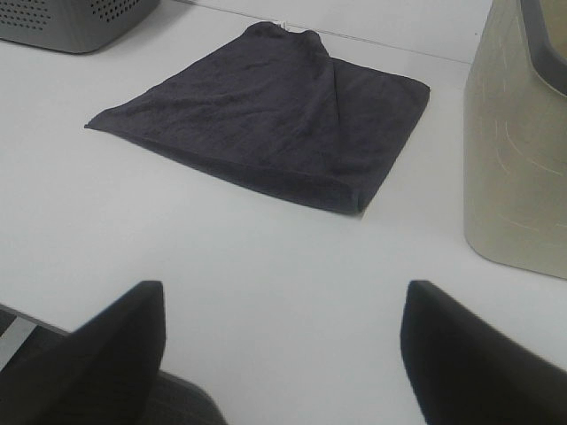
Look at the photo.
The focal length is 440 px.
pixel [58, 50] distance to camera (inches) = 24.4
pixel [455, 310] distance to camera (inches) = 3.9
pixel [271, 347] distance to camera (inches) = 14.1
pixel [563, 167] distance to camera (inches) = 12.4
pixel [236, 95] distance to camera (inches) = 22.6
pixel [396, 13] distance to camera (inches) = 29.0
